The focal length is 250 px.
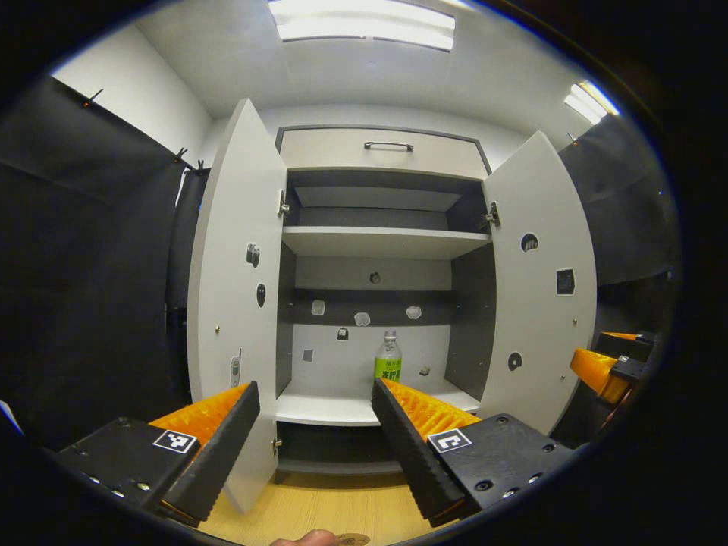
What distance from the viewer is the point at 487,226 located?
0.534m

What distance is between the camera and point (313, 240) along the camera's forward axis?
0.552 m

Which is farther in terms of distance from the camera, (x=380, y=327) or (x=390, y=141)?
(x=380, y=327)

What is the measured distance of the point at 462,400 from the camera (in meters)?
0.513

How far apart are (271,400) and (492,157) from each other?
8.574 feet

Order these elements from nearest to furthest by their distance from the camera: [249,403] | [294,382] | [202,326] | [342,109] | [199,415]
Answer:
[199,415] → [249,403] → [202,326] → [294,382] → [342,109]

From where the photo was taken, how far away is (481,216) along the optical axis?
1.806ft

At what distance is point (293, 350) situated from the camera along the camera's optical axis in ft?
2.235

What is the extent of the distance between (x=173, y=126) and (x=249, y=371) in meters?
2.210

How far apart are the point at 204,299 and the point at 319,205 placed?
2.031 ft

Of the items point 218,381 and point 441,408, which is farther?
point 218,381

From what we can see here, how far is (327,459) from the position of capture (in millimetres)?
441

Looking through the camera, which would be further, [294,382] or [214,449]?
[294,382]

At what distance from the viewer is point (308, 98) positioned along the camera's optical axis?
5.667 ft

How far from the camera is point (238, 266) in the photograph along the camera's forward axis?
262mm

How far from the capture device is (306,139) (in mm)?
497

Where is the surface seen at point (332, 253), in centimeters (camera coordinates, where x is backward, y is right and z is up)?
(-69.1, -9.0, 6.3)

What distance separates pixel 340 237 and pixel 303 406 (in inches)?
18.03

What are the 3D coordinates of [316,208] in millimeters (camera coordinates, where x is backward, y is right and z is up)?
(-754, -149, 241)

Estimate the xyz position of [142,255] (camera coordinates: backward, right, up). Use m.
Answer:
(-0.665, -0.869, 0.085)

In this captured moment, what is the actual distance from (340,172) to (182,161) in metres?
1.023

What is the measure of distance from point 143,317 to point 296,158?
2.913 feet

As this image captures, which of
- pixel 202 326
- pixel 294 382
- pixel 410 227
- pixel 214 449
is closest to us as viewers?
pixel 214 449
